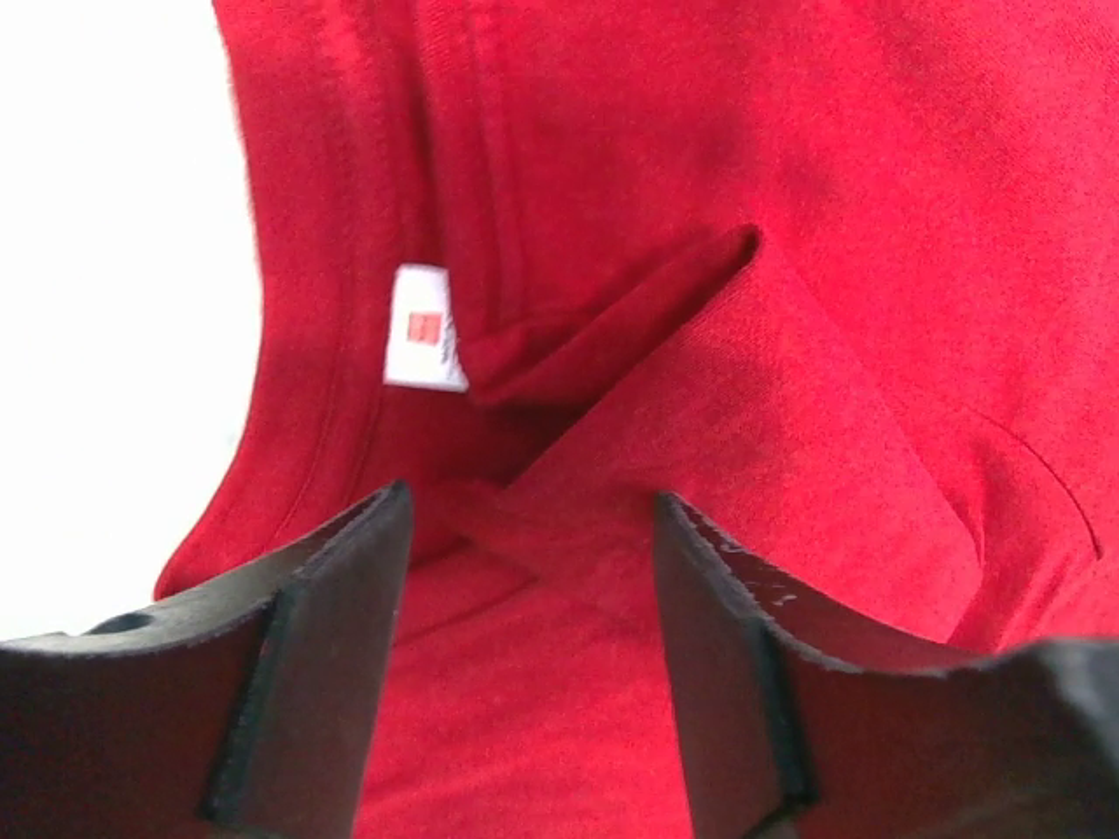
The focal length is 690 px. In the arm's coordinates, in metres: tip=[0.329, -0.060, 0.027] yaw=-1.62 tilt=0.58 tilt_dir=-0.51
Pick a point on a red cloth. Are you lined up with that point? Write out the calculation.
Red cloth: pixel (778, 254)
Where the gripper would land: (520, 487)
Error right in the picture ~ 0.059 m
Error up in the picture ~ 0.052 m
Picture right, in the arm's axes = (cos(yaw), sin(yaw)) = (cos(-1.62), sin(-1.62)) = (-0.049, -0.999)
Picture up, in the arm's axes = (-sin(yaw), cos(yaw)) = (0.999, -0.049)
Move = error right * picture right + error up * picture up = 0.059 * (-0.049, -0.999) + 0.052 * (0.999, -0.049) = (0.049, -0.061) m
Goal = tip + move = (0.329, -0.060) + (0.049, -0.061) = (0.378, -0.121) m
Length of the move = sqrt(0.049**2 + (-0.061)**2) = 0.078 m
Lined up (within 0.02 m)? 0.078 >= 0.02, so no
